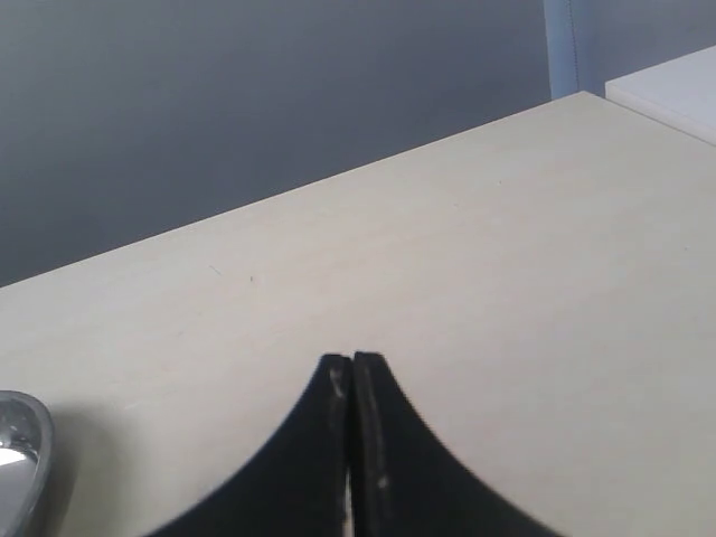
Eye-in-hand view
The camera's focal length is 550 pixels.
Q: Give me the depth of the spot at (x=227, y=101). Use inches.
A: Depth: 34.6 inches.
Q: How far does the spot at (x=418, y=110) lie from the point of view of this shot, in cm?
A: Maybe 95.3 centimetres.
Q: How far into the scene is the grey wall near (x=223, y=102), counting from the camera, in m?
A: Maybe 0.878 metres.
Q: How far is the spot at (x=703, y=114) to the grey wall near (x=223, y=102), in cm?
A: My estimate is 65.3 centimetres.
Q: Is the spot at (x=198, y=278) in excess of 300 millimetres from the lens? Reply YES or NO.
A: YES
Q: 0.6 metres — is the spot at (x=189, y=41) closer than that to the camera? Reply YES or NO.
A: NO
